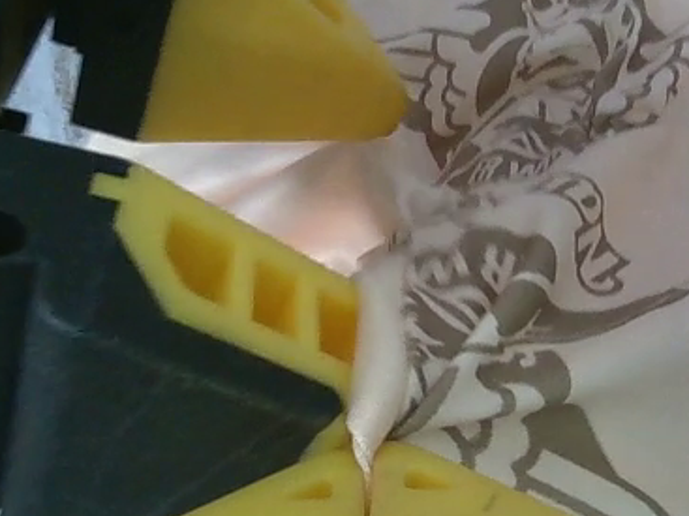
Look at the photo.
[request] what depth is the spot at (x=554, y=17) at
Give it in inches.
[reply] I'd say 8.0 inches.
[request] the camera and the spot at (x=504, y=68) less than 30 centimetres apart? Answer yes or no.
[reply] Yes.
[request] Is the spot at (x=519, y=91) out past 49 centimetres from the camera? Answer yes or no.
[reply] No.
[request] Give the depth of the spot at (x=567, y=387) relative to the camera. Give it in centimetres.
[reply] Approximately 15.7 centimetres.
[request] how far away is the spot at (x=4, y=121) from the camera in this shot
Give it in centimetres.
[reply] Somewhere near 13.2 centimetres.
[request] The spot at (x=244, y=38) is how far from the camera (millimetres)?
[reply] Its depth is about 153 millimetres.
